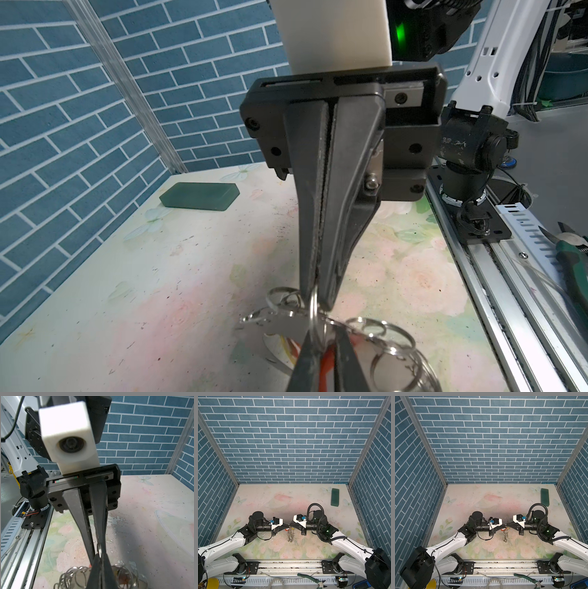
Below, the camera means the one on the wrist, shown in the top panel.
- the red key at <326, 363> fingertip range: 1.3 cm
